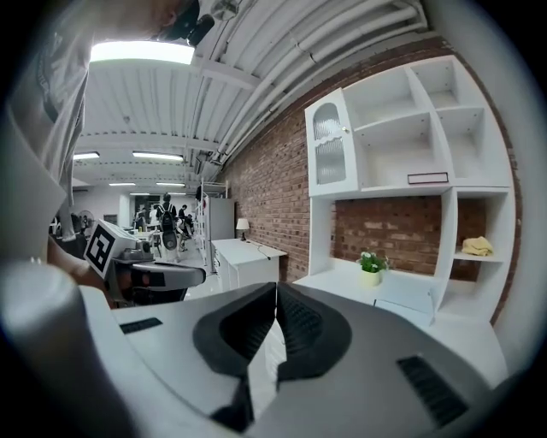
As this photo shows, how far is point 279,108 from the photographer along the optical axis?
1.427 meters

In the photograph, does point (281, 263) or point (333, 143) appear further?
point (281, 263)

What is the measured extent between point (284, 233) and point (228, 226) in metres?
1.498

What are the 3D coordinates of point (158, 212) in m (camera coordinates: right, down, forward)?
(-2.726, -0.170, 2.372)

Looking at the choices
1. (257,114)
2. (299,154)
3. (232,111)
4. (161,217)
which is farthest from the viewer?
(161,217)

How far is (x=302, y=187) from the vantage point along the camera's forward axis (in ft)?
3.992

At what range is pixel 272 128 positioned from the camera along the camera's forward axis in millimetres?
1595

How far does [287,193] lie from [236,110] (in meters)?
1.746

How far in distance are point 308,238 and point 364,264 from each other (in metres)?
0.578

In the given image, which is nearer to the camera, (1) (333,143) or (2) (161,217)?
(1) (333,143)

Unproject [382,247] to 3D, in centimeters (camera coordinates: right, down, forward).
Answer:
(67.5, 17.7, 67.8)

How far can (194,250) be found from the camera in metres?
3.844

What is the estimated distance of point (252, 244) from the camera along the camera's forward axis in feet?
5.899

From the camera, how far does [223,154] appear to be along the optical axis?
261.7 cm

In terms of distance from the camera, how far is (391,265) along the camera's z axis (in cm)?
62.0

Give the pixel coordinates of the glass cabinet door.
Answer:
(329,146)

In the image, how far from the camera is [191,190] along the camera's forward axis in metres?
4.618

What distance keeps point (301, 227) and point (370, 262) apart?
2.346 ft
